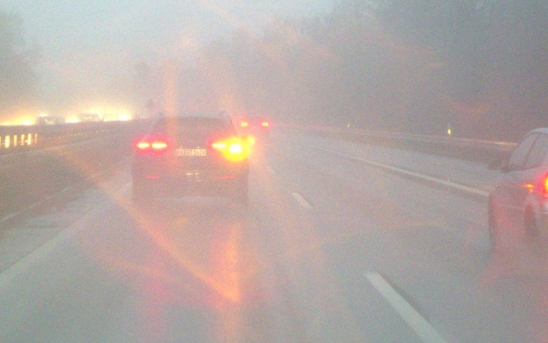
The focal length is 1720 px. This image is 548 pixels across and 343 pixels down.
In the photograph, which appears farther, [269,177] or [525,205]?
[269,177]

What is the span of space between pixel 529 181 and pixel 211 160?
10126mm

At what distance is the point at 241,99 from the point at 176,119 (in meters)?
1.02

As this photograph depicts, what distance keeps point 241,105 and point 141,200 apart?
2.07 metres

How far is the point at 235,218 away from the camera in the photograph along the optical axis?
1026 inches

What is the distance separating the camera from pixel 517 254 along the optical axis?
16.4m

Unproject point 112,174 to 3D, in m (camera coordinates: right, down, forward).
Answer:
(-2.42, 0.04, 25.84)

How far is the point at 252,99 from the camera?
25.8 meters

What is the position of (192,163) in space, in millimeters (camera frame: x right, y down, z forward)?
(-1225, -123, 25842)

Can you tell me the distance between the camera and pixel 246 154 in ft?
85.1

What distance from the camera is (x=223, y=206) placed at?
26.0 metres

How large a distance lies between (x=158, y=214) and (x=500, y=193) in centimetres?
1030

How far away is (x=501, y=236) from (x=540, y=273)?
534mm

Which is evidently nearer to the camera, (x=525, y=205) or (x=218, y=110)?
(x=525, y=205)

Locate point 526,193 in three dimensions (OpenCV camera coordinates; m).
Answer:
(2.37, 0.21, 16.28)

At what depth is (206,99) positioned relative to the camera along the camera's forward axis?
25.8 meters

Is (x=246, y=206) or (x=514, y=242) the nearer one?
(x=514, y=242)

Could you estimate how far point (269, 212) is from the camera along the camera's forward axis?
1025 inches

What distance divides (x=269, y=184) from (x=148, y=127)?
2.01m

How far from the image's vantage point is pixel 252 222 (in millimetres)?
25901

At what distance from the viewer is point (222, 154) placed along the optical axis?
85.0 ft
